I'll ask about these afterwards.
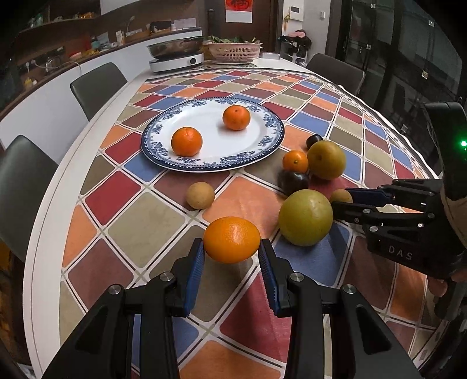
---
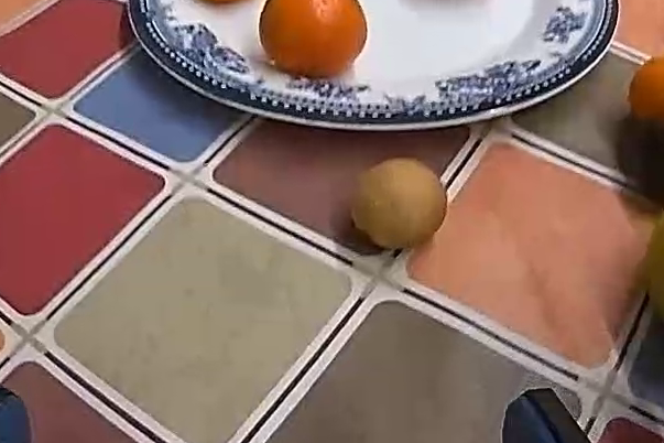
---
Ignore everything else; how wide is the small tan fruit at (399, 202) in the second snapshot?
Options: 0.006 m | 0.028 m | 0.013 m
0.028 m
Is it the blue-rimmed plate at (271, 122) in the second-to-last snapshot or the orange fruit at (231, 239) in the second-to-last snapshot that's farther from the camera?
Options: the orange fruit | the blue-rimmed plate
the blue-rimmed plate
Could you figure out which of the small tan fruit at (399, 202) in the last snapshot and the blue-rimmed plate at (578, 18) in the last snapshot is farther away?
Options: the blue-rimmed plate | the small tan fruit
the blue-rimmed plate
